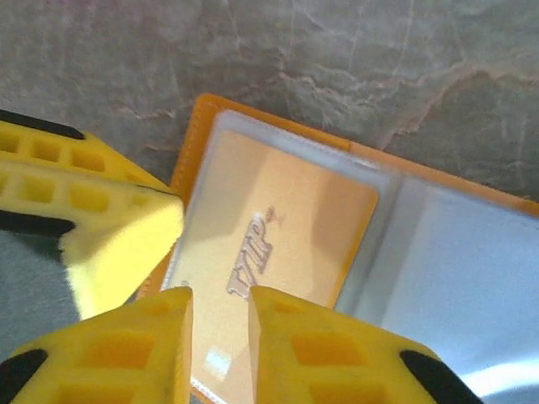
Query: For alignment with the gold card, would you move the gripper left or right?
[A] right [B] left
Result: [A] right
